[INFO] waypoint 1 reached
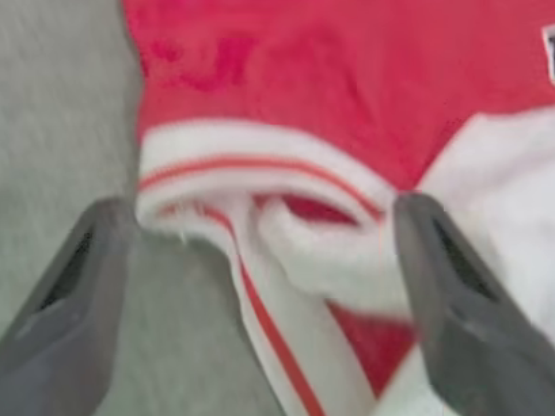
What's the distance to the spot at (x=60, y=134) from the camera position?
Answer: 16.1 cm or so.
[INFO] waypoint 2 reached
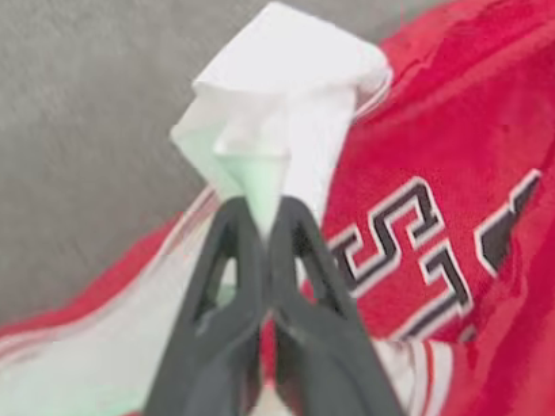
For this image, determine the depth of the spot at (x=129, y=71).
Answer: It's roughly 26.5 cm from the lens.
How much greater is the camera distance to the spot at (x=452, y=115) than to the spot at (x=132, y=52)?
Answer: Depth difference is 5.2 cm.
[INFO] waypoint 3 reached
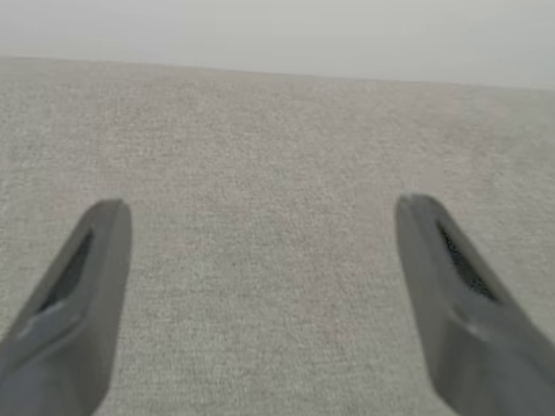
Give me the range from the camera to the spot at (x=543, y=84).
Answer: Roughly 71.9 cm from the viewpoint.
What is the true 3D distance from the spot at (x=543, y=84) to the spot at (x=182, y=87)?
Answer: That's roughly 46.3 cm.
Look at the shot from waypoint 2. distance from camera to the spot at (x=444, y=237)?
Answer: I'd say 29.3 cm.
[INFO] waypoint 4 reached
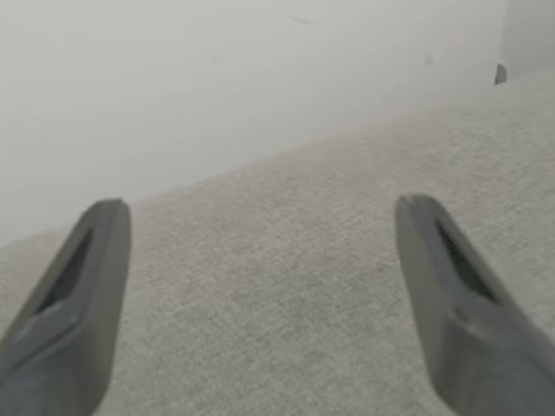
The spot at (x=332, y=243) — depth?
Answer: I'd say 26.6 cm.
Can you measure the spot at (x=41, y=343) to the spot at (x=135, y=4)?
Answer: Looks like 37.5 cm.
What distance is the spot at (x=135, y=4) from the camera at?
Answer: The spot at (x=135, y=4) sits about 41.8 cm away.
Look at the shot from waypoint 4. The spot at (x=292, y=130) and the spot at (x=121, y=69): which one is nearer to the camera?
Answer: Looks like the spot at (x=121, y=69).
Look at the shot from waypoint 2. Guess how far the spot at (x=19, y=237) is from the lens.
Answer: 22.2 cm.
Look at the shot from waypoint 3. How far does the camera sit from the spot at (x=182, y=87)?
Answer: Roughly 41.8 cm.
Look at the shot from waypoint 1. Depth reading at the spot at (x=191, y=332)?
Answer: The camera is 16.3 cm from the spot at (x=191, y=332).
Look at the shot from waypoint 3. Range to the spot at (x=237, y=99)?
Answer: Roughly 41.2 cm from the viewpoint.
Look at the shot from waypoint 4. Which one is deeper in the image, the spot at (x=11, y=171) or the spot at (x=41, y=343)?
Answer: The spot at (x=11, y=171) is further.
